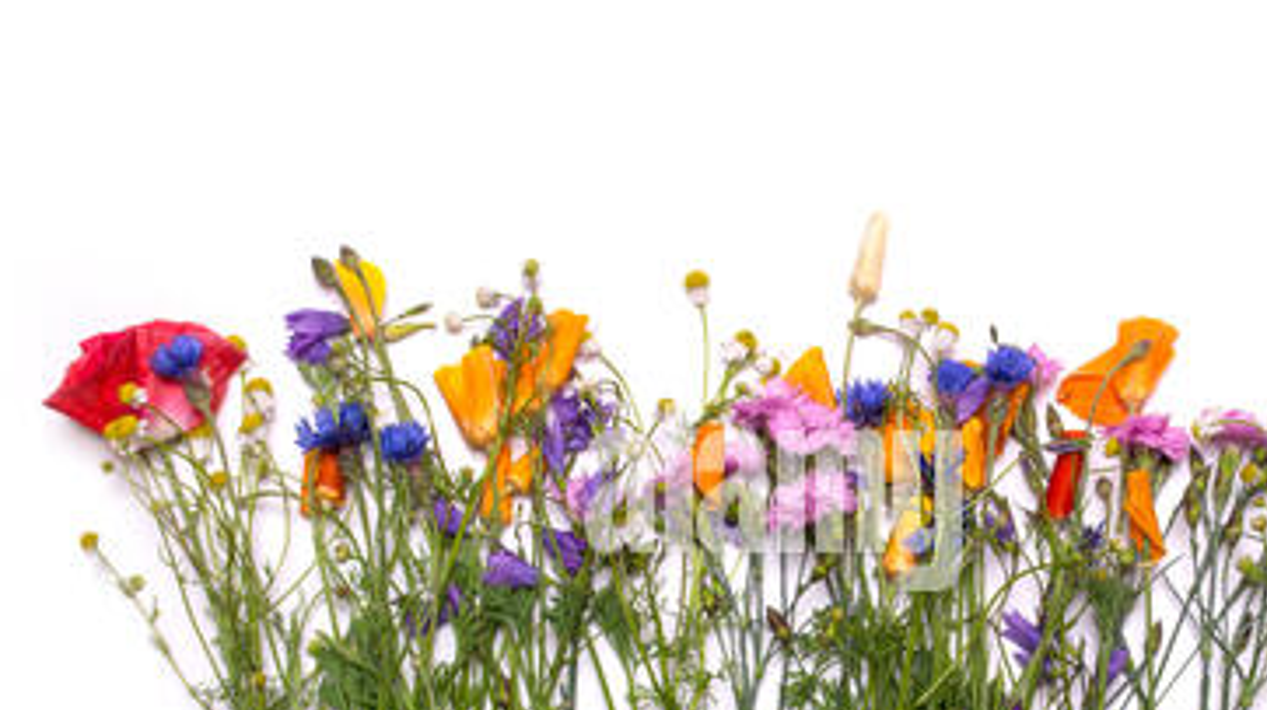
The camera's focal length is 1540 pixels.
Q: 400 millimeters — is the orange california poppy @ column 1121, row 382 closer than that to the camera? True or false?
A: False
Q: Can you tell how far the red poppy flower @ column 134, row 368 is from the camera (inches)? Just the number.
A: 22.4
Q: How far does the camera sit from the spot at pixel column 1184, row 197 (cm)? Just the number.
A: 59.8
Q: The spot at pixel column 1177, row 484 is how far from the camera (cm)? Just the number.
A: 58.0
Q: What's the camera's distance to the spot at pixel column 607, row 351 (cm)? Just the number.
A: 58.2
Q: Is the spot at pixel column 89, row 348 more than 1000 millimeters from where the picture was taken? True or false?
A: False
